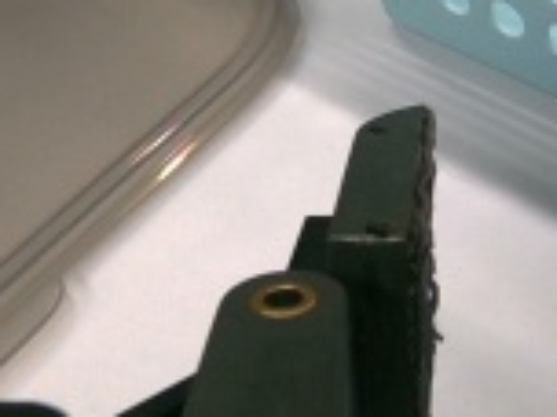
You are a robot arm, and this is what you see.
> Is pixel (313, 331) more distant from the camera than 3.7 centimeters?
Yes.
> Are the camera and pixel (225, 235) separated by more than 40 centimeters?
No.
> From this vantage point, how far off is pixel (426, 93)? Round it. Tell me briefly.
Somewhere near 19 centimeters.
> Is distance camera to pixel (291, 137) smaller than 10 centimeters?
No.
